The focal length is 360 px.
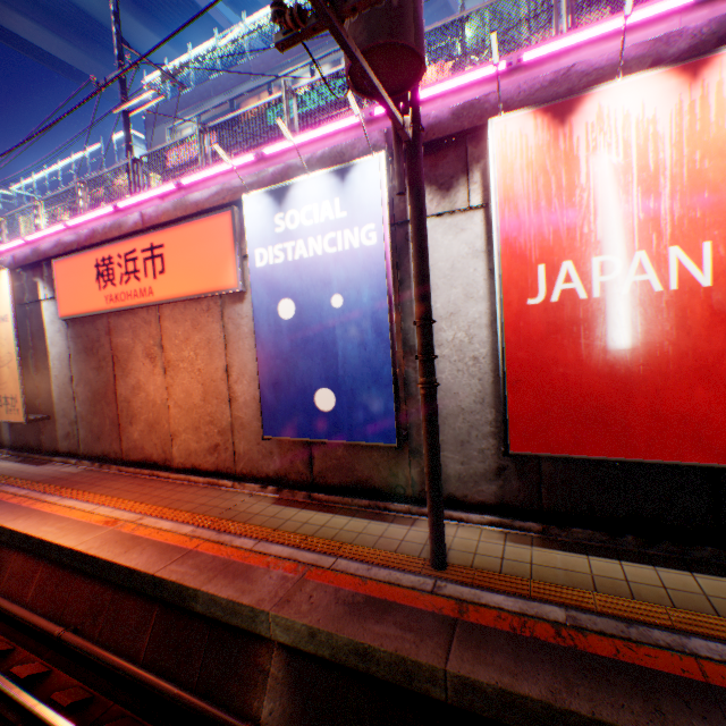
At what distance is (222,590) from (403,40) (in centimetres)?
622

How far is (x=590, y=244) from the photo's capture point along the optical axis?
431 centimetres

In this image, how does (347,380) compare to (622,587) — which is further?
(347,380)

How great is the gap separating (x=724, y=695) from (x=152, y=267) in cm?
1066

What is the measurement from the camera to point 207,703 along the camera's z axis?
4074 millimetres

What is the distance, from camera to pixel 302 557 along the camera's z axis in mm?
5094

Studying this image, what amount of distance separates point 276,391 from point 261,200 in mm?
3353

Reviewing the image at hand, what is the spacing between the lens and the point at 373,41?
323cm

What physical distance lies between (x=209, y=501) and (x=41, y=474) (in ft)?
20.2

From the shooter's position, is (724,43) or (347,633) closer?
(347,633)

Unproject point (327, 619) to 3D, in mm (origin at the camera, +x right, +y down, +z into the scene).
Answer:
(-386, 2776, 3922)

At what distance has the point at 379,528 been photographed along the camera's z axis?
227 inches

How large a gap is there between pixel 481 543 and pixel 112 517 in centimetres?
661

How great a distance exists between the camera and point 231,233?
24.0 ft

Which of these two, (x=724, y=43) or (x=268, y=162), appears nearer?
(x=724, y=43)

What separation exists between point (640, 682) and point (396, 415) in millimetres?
3618

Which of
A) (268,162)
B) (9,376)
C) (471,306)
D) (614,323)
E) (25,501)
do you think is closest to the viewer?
(614,323)

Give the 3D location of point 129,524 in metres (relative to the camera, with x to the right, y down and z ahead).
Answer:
(-4.17, 2.89, 6.50)

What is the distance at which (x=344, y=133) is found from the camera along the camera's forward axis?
260 inches

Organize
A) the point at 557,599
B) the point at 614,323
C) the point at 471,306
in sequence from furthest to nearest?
the point at 471,306, the point at 614,323, the point at 557,599

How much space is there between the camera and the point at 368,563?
15.9ft

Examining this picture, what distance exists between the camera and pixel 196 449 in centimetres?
845

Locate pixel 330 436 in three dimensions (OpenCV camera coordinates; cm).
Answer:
(-54, 122, 607)
